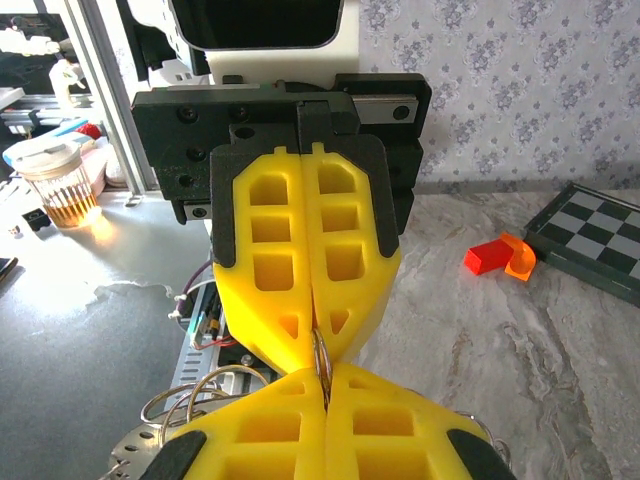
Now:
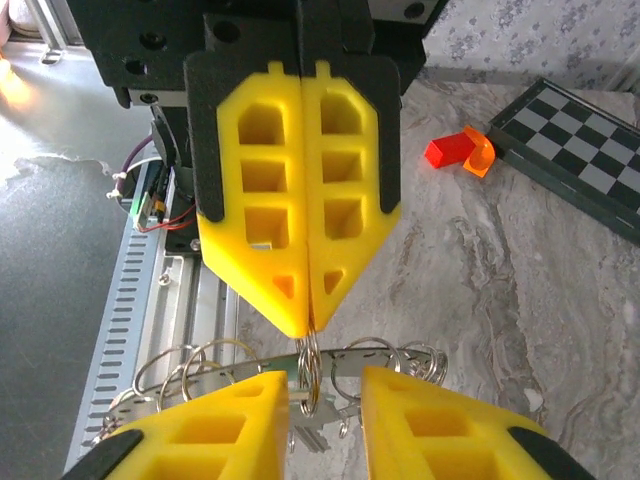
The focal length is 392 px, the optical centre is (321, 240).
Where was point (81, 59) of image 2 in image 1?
[156, 201]
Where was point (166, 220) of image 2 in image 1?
[219, 337]
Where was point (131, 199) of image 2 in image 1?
[189, 318]
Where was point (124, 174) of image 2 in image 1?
[184, 296]
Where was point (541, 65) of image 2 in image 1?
[570, 171]
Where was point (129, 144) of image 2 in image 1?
[190, 270]
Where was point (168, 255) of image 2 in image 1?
[220, 371]
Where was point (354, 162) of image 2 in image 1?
moved
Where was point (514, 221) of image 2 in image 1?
[568, 324]
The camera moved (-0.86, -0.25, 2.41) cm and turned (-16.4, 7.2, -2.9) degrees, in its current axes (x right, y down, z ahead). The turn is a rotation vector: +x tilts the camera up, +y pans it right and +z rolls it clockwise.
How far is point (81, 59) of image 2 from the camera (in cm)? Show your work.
Same point in image 1: (156, 201)
Lens distortion: small
Corrected for the turn = (156, 201) rotated by (16.4, -7.2, 2.9) degrees = (83, 63)
Disparity in y = 63 - 59 = 4 px, too small to triangulate
Depth by eye: about 59.7 cm
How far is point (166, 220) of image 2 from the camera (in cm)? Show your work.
Same point in image 1: (219, 337)
Lens distortion: small
Corrected for the turn = (219, 337) rotated by (16.4, -7.2, 2.9) degrees = (166, 218)
Disparity in y = 218 - 220 = -2 px, too small to triangulate
Depth by eye: about 44.6 cm
